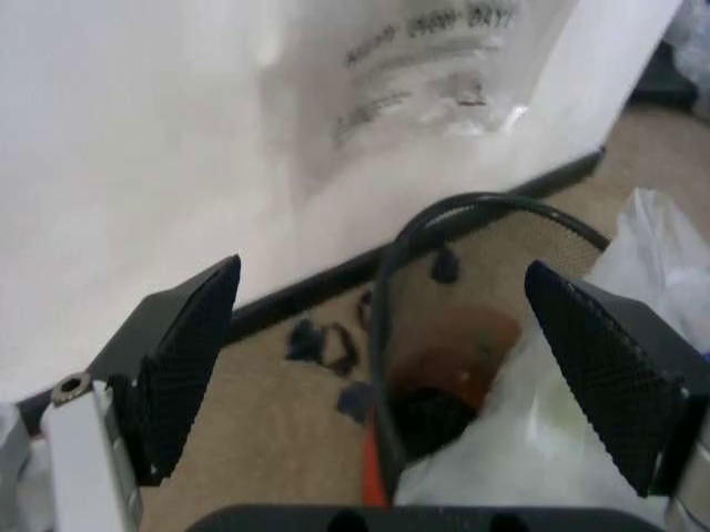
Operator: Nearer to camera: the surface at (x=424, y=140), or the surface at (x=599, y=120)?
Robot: The surface at (x=424, y=140) is nearer.
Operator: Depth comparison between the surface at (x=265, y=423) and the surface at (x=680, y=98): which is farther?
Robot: The surface at (x=680, y=98) sits farther back.
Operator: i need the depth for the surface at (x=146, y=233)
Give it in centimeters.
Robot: Roughly 35.1 cm.
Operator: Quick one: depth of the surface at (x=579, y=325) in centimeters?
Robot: The camera is 9.8 cm from the surface at (x=579, y=325).
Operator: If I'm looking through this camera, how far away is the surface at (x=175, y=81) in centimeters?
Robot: Approximately 28.4 cm.
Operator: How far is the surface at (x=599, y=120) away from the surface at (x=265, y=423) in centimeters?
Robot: It comes to 69.7 cm.
